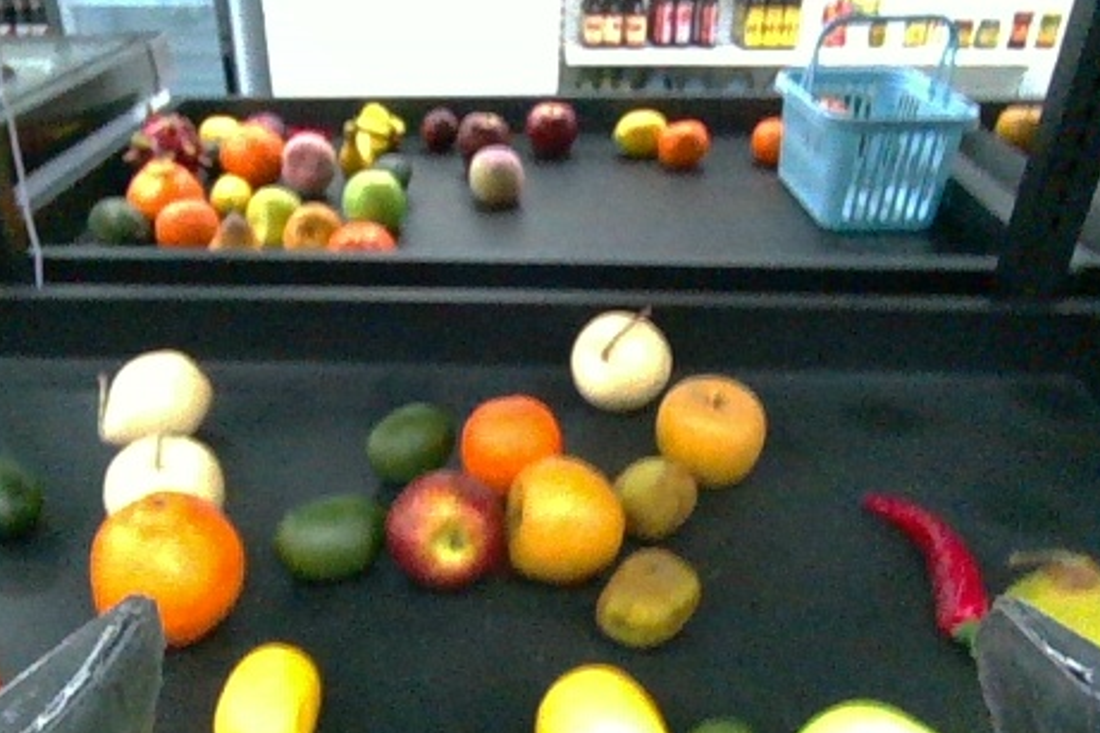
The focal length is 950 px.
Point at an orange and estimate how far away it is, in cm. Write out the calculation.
Location: (168, 545)
Edge pixels: (99, 532), (238, 596)
Apparent size = sqrt((238 - 99)^2 + (596 - 532)^2) = 153 px
Real size ≈ 10.0 cm
Distance from the camera = focal length * real size / apparent size = 950 * 10.0 / 153 = 62.1 cm
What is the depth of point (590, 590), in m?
0.678
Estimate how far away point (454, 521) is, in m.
0.675
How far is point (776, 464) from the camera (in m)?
0.816
